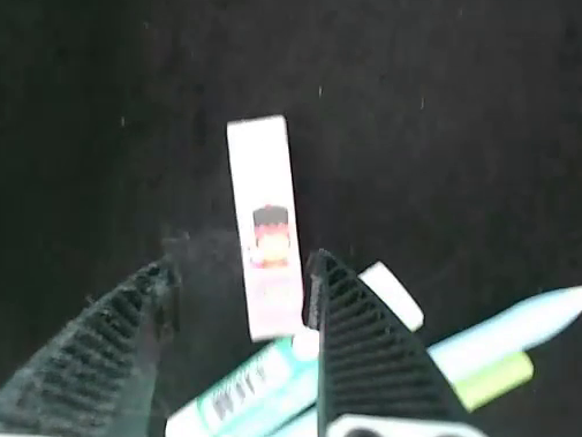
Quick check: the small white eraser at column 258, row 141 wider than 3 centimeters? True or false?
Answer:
false
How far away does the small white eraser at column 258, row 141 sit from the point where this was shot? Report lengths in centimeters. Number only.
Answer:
14.7
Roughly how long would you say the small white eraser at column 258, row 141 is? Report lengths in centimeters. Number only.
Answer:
6.3
